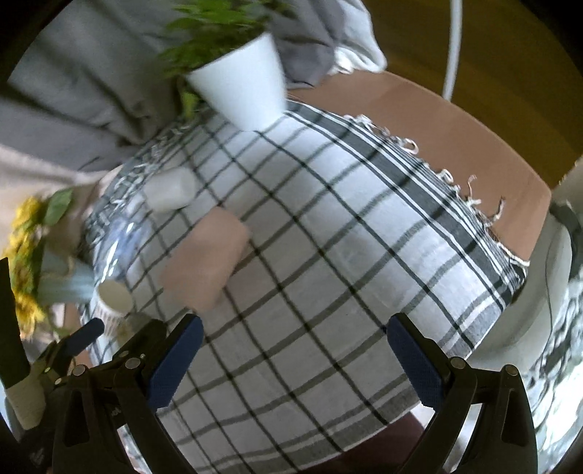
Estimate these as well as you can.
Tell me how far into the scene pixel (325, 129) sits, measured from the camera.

About 0.297 meters.

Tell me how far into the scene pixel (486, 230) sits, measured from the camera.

About 0.192 meters.

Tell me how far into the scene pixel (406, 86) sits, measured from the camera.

About 0.299 meters.

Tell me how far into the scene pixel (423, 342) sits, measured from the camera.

About 0.075 meters.

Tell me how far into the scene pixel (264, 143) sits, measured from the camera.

About 0.325 meters.

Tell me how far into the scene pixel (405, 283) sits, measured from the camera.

About 0.209 meters.

